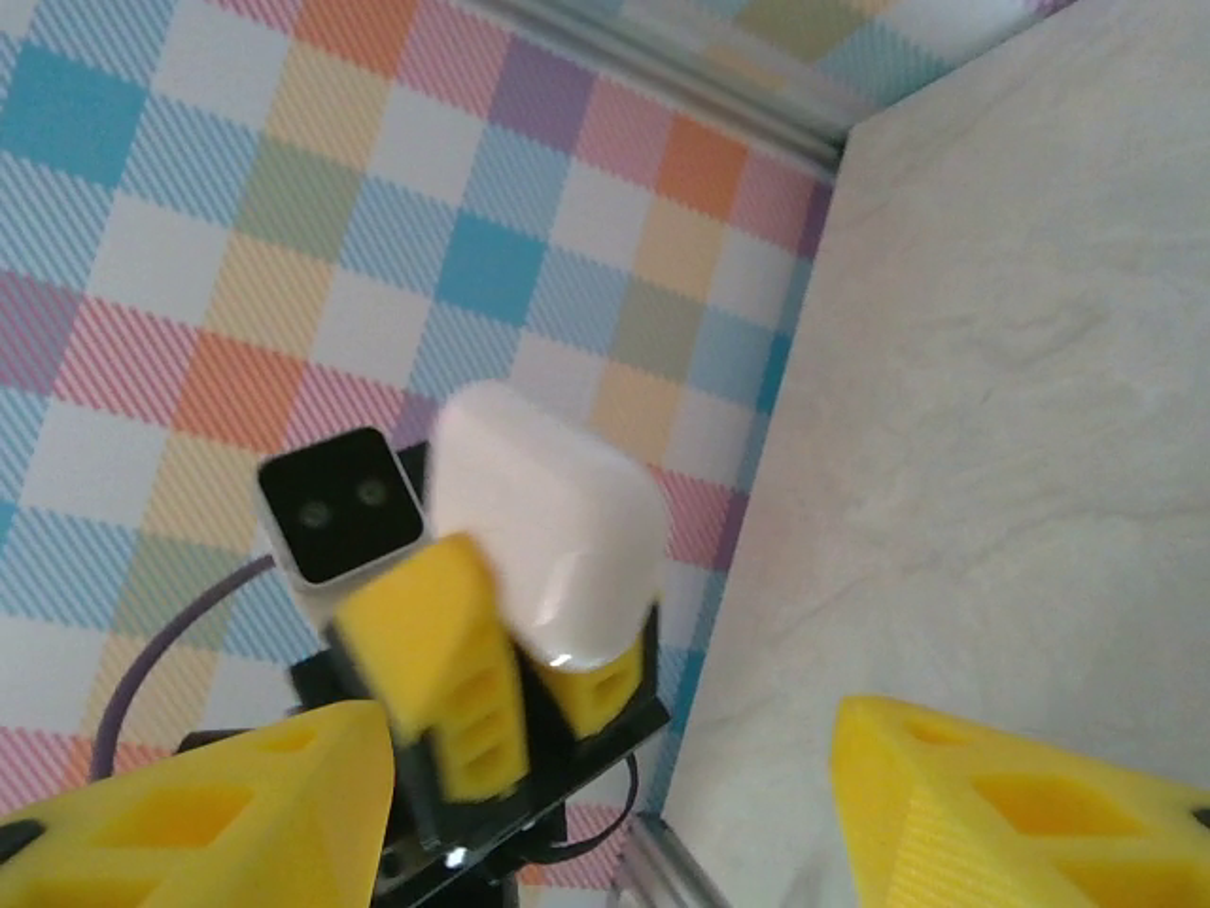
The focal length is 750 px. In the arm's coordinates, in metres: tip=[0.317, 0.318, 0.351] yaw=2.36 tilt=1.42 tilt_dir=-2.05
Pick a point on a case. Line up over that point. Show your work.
Case: at (549, 530)
Where the gripper would land: right of the image
Error right in the image ~ -0.013 m
Error up in the image ~ 0.040 m
Image right, in the arm's axes = (cos(yaw), sin(yaw)) = (cos(2.36), sin(2.36)) = (-0.710, 0.704)
Image up, in the arm's axes = (-sin(yaw), cos(yaw)) = (-0.704, -0.710)
Move = error right * image right + error up * image up = -0.013 * (-0.710, 0.704) + 0.040 * (-0.704, -0.710) = (-0.019, -0.038) m
Goal = tip + move = (0.317, 0.318) + (-0.019, -0.038) = (0.298, 0.280) m
Length of the move = sqrt((-0.019)**2 + (-0.038)**2) = 0.042 m
Already lined up (within 0.02 m)? 0.042 >= 0.02, so no
